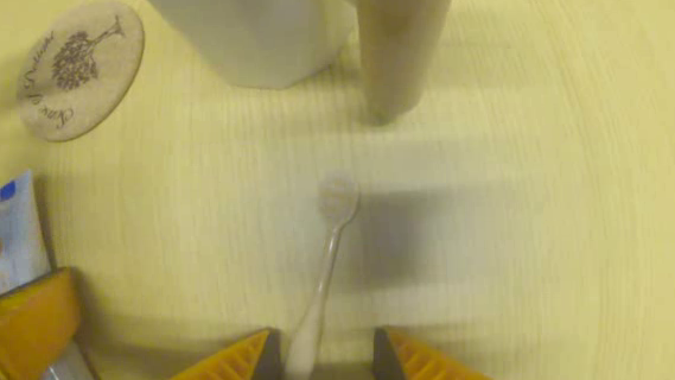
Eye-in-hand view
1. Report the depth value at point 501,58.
Around 17.6 centimetres
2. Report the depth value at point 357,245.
Around 17.3 centimetres
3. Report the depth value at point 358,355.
Around 16.7 centimetres
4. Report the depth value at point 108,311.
Around 17.8 centimetres
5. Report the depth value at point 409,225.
Around 17.2 centimetres
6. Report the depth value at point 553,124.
Around 17.0 centimetres
